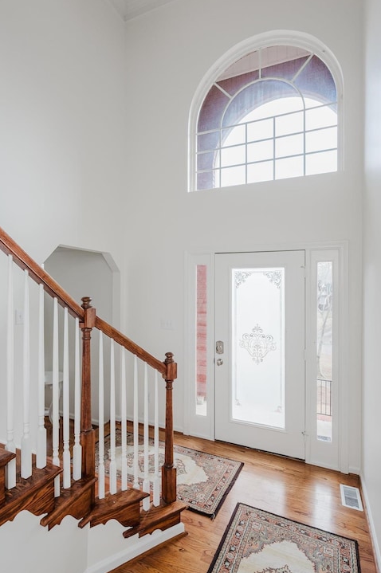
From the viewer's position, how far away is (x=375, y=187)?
83.5 inches

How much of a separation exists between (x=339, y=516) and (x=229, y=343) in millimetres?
1559

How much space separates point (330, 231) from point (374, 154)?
2.79 feet

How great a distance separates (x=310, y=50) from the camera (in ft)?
10.2

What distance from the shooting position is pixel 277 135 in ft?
10.7

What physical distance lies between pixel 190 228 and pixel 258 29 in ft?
6.75

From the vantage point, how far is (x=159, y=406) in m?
3.73

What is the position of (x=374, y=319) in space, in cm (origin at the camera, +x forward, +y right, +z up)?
(216, 118, -21)

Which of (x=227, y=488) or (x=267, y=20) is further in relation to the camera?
(x=267, y=20)

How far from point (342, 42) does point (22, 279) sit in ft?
11.2

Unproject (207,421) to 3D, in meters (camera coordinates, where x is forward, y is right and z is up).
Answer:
(3.46, 0.17, -1.41)

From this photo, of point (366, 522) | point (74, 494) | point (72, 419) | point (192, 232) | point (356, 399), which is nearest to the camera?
point (74, 494)

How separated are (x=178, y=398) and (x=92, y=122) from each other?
10.0 feet

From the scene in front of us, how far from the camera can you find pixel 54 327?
5.14 feet

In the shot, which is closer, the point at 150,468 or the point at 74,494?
the point at 74,494

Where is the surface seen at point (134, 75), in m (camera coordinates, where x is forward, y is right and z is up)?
(3.80, -0.68, 2.52)

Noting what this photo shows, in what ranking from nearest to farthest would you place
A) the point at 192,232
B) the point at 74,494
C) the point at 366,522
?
the point at 74,494, the point at 366,522, the point at 192,232

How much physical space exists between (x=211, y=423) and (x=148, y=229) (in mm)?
2206

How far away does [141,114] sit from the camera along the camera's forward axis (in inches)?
148

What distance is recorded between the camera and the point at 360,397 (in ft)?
9.31

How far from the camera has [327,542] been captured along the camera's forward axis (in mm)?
2148

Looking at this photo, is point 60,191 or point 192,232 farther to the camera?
point 192,232

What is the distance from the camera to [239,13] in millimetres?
3271
